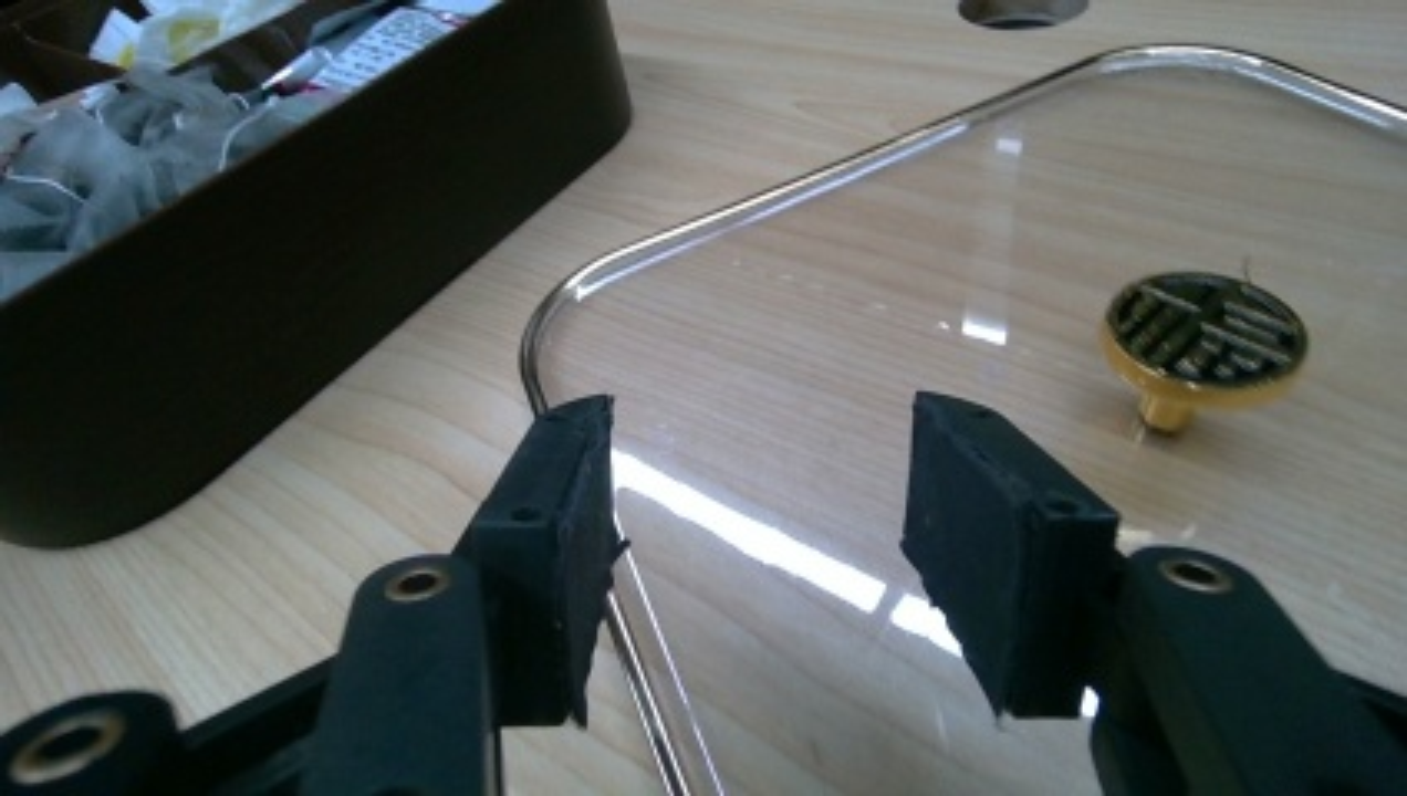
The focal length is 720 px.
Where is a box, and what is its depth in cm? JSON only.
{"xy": [167, 349], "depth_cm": 17.1}
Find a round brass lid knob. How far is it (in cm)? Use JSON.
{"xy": [1202, 339], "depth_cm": 13.3}
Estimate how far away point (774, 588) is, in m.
0.146
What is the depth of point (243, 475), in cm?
19.2
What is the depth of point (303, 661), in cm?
15.3
